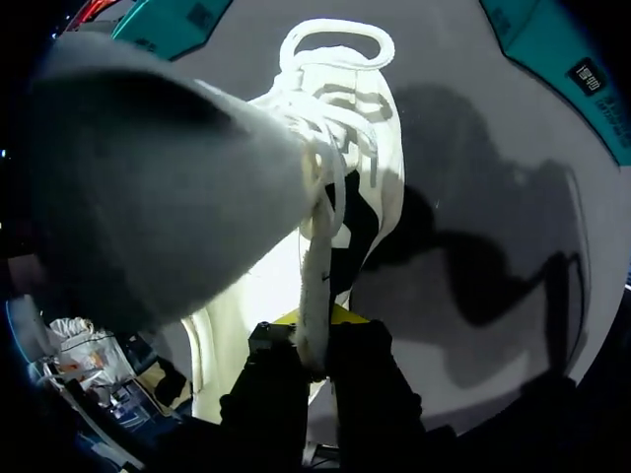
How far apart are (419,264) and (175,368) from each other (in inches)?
19.41

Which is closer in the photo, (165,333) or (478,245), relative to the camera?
(478,245)

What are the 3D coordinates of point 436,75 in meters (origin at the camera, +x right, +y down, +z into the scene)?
(0.106, -0.137, 0.127)

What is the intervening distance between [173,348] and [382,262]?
403 millimetres

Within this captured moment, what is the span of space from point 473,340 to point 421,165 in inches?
7.01

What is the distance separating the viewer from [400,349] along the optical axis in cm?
16.4

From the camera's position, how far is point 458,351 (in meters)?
0.147

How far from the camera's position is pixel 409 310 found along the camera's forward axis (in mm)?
159

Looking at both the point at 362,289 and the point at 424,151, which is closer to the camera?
the point at 424,151

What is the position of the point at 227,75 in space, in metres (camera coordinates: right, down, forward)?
(-0.108, -0.181, 0.183)

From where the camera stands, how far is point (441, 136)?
13.6cm

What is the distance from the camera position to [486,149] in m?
0.125

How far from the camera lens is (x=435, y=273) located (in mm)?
150

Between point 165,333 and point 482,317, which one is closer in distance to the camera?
point 482,317

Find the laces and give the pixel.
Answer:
(340, 108)

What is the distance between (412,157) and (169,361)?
550mm

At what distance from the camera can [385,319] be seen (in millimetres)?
165

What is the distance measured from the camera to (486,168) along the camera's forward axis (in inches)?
5.02
